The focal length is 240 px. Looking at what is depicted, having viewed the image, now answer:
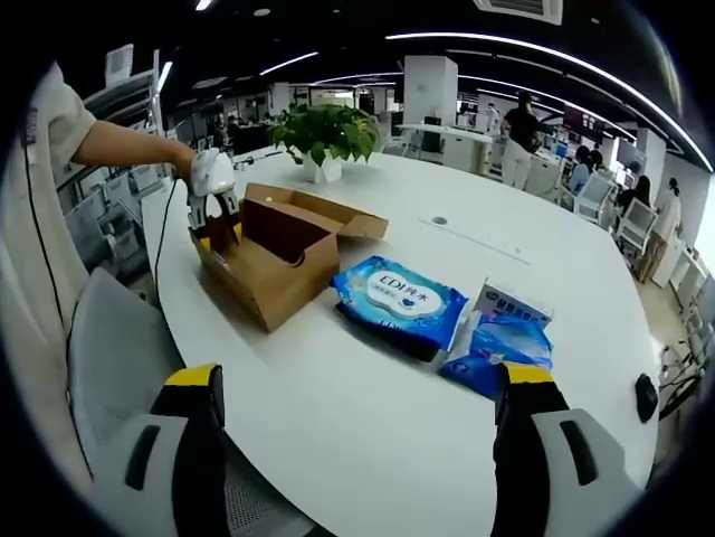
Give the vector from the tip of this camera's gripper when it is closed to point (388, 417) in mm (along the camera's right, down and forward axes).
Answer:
(21, 113, 90)

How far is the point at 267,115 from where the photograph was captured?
5.181 meters

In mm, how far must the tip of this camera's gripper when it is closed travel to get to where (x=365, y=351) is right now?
171

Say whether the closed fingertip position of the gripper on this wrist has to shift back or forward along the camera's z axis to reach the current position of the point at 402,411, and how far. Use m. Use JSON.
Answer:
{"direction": "forward", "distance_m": 0.095}

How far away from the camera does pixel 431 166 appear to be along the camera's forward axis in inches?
39.57

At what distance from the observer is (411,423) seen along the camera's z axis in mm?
211

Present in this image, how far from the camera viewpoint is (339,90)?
5.088 m

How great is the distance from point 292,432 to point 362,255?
33.0 centimetres

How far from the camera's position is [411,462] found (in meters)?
0.173

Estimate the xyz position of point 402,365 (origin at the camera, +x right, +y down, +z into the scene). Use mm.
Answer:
(55, 125, 271)

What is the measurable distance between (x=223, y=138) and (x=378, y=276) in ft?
21.338

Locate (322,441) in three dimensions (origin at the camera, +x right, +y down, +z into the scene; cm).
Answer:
(-3.9, 18.7, 19.6)

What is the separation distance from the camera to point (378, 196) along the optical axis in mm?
686

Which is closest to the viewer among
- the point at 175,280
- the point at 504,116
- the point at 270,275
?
the point at 270,275

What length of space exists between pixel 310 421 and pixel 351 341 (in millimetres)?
120

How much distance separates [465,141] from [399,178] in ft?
8.165

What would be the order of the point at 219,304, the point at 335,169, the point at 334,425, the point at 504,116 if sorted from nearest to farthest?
the point at 334,425
the point at 219,304
the point at 335,169
the point at 504,116

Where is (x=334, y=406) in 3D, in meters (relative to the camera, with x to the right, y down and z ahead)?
(-0.027, 0.160, 0.230)

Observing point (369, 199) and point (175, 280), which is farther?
point (369, 199)

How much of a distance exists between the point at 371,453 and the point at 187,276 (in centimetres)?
47.1

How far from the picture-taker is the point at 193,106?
3.860m

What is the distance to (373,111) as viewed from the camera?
5.229 meters

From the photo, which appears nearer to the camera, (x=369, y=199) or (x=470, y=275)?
(x=470, y=275)

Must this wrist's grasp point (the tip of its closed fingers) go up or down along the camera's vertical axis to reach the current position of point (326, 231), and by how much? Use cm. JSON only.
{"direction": "up", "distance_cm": 10.6}

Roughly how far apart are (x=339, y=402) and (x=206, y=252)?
322mm

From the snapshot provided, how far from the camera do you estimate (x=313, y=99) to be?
5.203 metres

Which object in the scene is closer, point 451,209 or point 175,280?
point 175,280
